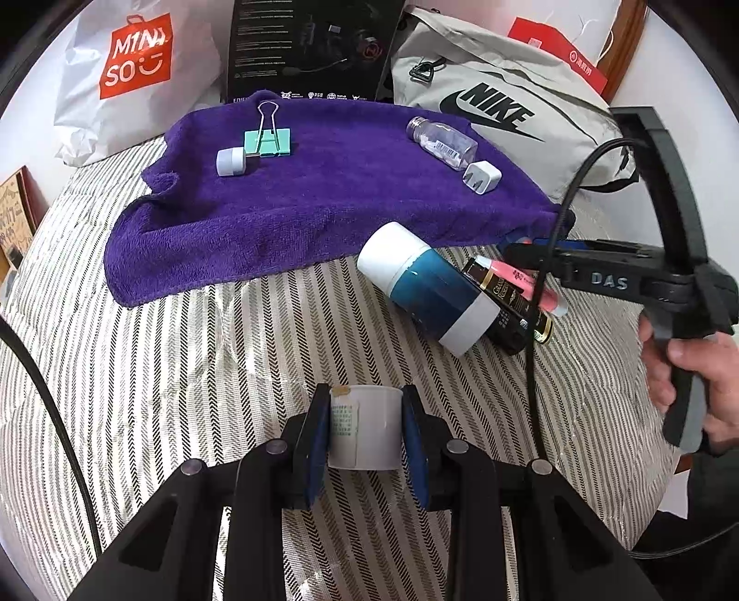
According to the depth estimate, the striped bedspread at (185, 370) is 5 inches from the camera.
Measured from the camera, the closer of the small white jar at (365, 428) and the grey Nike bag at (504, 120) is the small white jar.
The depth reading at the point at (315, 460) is 3 inches.
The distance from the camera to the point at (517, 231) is 8 inches.
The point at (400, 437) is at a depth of 4 inches.
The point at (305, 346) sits 5 inches from the camera.
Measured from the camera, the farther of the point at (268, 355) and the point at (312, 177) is the point at (312, 177).
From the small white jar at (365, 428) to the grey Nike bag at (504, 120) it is 15 inches.
